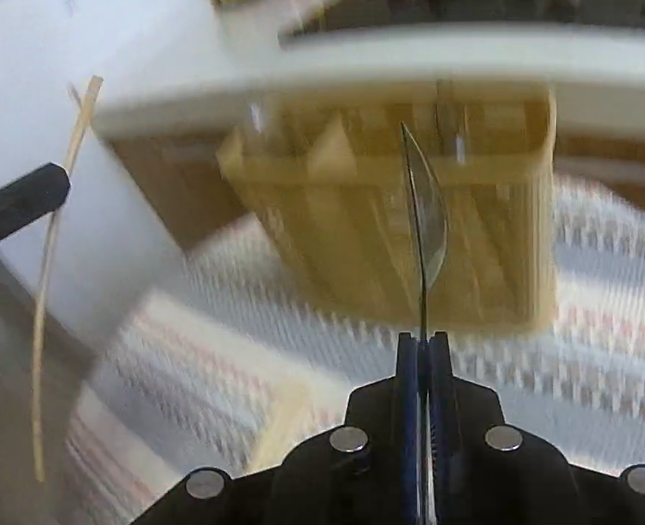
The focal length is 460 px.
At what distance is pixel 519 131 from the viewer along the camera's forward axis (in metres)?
0.224

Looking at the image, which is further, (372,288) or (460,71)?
(460,71)

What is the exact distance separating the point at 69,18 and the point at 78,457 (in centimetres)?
59.8

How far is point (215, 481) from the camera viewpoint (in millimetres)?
72

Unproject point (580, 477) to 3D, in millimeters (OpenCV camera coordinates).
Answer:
(42, 38, 63)

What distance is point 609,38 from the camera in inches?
11.62

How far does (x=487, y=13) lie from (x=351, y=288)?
310 millimetres

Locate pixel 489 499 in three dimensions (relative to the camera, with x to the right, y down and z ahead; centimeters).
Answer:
(2.6, 4.1, 6.7)

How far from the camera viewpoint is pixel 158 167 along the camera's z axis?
2.177ft

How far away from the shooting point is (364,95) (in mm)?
264

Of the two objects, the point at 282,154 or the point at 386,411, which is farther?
the point at 282,154

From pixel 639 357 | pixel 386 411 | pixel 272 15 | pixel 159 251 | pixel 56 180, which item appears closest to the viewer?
pixel 386 411

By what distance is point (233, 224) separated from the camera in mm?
686

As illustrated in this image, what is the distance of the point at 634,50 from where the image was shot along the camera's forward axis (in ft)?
0.896

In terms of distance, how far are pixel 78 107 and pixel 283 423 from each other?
1.932ft

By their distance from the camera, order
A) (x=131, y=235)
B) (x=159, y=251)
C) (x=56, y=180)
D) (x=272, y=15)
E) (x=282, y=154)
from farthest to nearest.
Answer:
1. (x=159, y=251)
2. (x=131, y=235)
3. (x=272, y=15)
4. (x=282, y=154)
5. (x=56, y=180)

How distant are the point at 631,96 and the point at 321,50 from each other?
302mm

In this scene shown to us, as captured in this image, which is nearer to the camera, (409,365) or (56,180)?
(409,365)

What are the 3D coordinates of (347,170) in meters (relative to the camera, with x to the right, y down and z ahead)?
(0.012, -0.044, 0.217)

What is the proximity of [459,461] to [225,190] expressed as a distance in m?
0.589

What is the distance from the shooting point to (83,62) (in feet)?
1.983

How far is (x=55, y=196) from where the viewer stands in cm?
16.8
